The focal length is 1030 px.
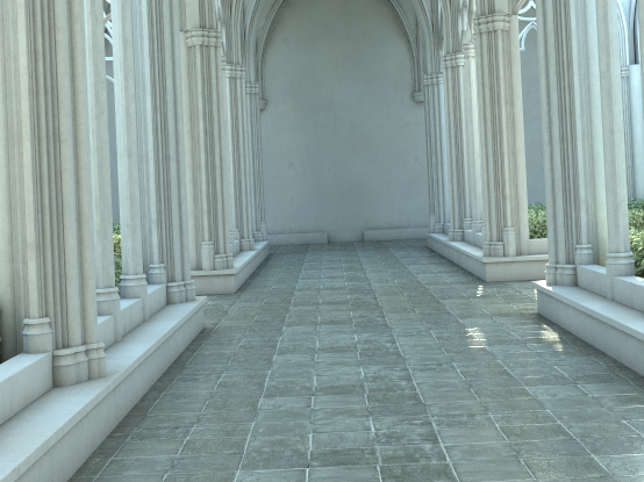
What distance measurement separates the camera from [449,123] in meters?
20.5

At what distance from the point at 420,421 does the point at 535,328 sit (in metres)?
4.20

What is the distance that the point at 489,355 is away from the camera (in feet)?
30.0

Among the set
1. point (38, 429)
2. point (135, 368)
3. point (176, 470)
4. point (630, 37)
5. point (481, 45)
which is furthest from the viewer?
point (630, 37)

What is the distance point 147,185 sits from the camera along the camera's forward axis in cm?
1118

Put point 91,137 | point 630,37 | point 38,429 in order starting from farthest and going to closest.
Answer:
point 630,37, point 91,137, point 38,429

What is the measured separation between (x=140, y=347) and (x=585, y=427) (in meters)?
3.50

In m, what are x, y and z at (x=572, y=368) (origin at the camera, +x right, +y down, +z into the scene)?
(2.00, 1.02, 8.38)

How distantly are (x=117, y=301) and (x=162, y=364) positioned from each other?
30.8 inches

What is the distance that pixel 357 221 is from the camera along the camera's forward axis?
28.7 m

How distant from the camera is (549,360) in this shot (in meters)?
8.79

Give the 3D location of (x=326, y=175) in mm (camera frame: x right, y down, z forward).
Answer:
(111, -1815, 28614)

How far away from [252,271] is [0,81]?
1300cm

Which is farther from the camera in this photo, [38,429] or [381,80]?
[381,80]

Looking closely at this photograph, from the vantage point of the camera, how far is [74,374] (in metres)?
6.69

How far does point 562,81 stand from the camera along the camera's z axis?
36.5 feet

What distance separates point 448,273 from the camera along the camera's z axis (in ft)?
57.2

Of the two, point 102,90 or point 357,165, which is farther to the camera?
point 357,165

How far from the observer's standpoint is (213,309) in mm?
13700

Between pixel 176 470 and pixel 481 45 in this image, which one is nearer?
pixel 176 470

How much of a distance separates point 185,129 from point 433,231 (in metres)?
9.55

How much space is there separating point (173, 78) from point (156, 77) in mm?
268

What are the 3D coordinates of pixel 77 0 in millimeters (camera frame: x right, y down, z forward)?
(-1625, -1596, 6730)
